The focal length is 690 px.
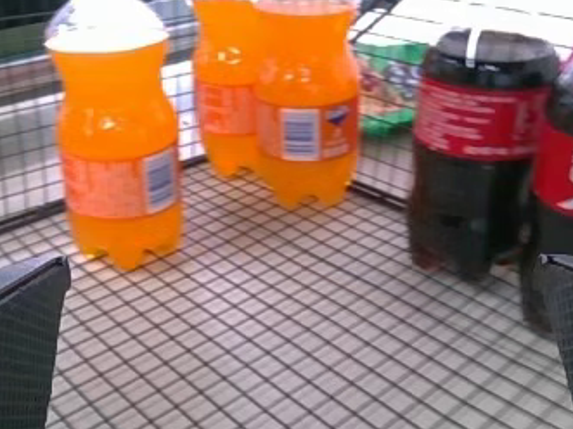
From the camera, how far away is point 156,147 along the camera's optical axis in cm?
34.0

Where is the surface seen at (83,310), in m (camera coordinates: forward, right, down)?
(0.329, -0.100, 0.047)

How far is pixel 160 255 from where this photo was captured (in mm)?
376

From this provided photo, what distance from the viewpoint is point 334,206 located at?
0.431 metres

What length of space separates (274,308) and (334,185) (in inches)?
4.52

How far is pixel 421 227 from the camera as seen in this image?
0.343 metres

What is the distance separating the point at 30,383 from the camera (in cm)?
8.1

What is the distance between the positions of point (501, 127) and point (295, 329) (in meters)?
0.128

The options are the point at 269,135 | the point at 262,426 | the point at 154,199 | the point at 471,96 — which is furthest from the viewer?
the point at 269,135

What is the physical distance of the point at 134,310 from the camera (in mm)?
330

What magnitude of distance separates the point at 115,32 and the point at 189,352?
151 mm

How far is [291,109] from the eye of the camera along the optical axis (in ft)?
1.289

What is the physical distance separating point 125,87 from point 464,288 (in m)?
0.194

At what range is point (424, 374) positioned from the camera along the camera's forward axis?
29.2 cm

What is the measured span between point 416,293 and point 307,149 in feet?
0.356

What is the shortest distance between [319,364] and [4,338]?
232 mm

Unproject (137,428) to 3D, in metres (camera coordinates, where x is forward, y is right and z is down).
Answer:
(0.260, -0.058, 0.083)

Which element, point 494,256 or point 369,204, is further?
point 369,204

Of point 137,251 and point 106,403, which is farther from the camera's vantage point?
point 137,251

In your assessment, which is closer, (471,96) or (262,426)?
(262,426)

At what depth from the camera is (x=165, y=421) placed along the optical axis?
10.41 inches

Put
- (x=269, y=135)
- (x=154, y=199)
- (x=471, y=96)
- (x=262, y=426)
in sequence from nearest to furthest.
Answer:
(x=262, y=426)
(x=471, y=96)
(x=154, y=199)
(x=269, y=135)

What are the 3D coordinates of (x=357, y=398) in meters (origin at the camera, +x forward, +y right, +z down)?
(0.278, 0.028, 0.075)
